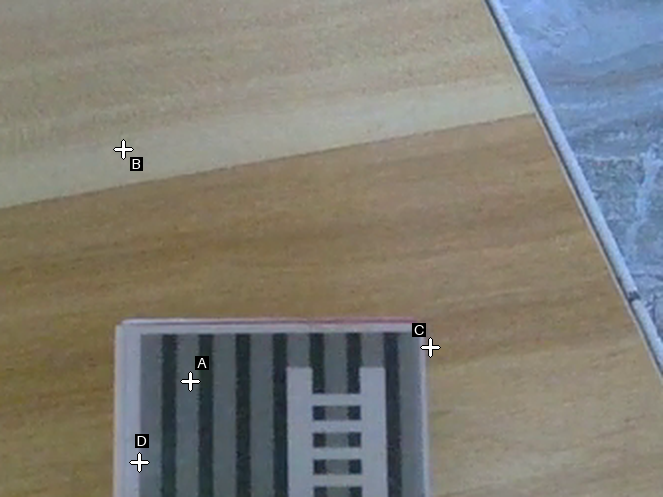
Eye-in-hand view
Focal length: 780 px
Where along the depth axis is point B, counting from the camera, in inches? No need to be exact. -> approximately 5 inches
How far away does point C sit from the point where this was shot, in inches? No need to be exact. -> approximately 5 inches
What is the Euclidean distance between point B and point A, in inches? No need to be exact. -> approximately 3 inches
